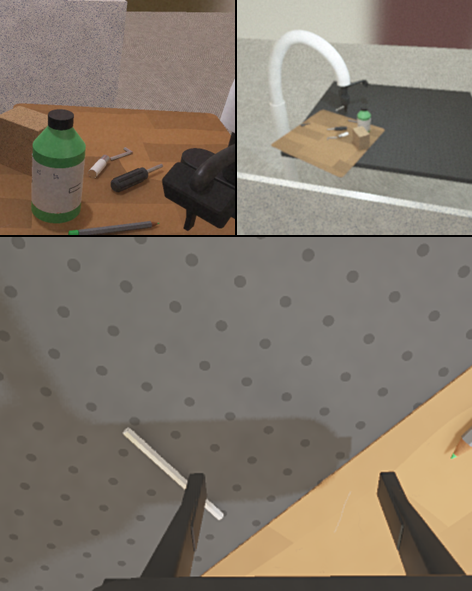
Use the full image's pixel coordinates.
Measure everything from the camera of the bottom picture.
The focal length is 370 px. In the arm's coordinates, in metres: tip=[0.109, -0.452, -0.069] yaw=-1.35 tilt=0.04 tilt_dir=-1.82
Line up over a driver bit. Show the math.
Driver bit: pixel (166, 467)
Where the gripper would land: (286, 446)
Gap right in the picture ≈ -0.061 m
Gap up in the picture ≈ -0.008 m
Picture right, in the arm's axes = (cos(yaw), sin(yaw)) = (cos(-1.35), sin(-1.35)) = (0.219, -0.976)
Picture up, in the arm's axes = (-sin(yaw), cos(yaw)) = (0.976, 0.219)
Move = gap right × picture right + gap up × picture up = -0.061 × (0.219, -0.976) + (-0.008) × (0.976, 0.219) = (-0.021, 0.058) m
Target = tip + move = (0.109, -0.452) + (-0.021, 0.058) = (0.088, -0.394) m
Length of the move = √((-0.021)² + 0.058²) = 0.062 m
Lined up before the move (within 0.02 m)? 0.062 ≥ 0.02, so no
